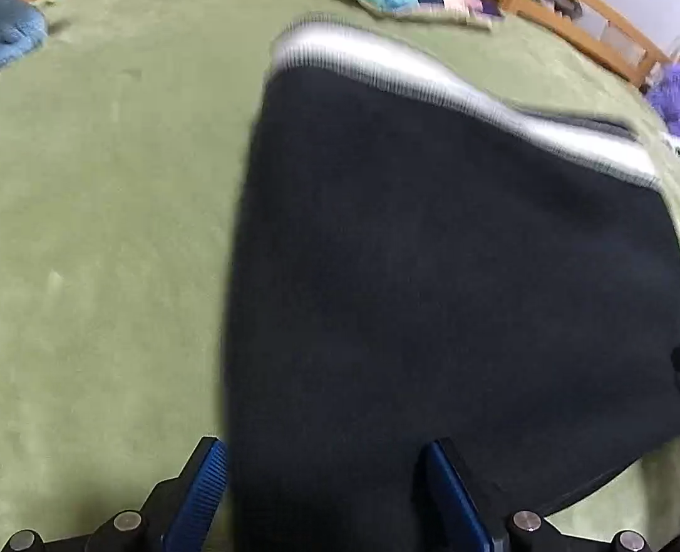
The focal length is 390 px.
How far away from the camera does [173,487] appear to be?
3.03 inches

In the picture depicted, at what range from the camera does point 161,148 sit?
229mm

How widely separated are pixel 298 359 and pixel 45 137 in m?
0.270

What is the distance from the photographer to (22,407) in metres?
0.119

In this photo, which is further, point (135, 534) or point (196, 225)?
point (196, 225)

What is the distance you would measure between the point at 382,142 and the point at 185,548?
168 mm

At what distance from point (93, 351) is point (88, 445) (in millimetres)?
42

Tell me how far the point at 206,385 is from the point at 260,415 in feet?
0.113

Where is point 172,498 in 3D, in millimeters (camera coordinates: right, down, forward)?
(-39, 50, 72)

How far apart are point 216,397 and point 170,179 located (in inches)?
5.43

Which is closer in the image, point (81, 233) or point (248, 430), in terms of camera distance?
point (248, 430)

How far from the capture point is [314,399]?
128 mm

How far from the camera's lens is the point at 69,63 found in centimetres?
29.7

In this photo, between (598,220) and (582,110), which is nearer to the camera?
(598,220)

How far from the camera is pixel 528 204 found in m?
0.180

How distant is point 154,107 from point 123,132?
0.038 metres

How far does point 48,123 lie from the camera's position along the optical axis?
232mm

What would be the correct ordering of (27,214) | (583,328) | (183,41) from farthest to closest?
(183,41) → (27,214) → (583,328)

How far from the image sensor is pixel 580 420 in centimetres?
13.3

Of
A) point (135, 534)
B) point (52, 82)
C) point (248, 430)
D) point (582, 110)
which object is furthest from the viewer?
point (582, 110)

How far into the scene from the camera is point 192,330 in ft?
0.525

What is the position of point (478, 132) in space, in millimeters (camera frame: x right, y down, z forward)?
(72, -78, 186)

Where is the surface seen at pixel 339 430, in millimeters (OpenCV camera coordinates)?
(0, 52, 123)
